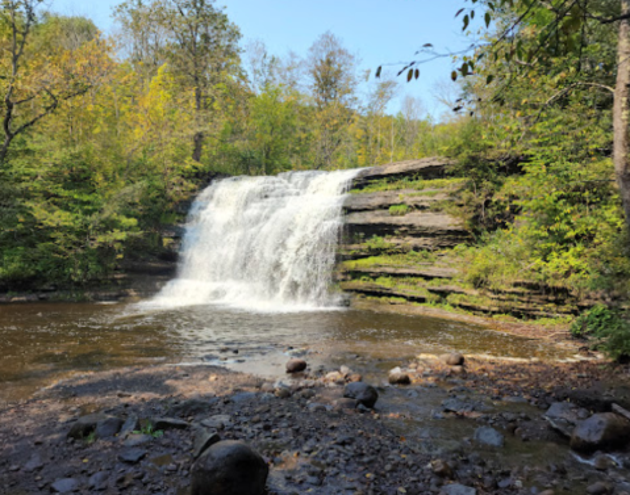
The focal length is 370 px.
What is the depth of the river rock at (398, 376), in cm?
553.1
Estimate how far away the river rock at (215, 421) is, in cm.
382.4
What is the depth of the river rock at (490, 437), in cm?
375.5
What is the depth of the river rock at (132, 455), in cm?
314.5
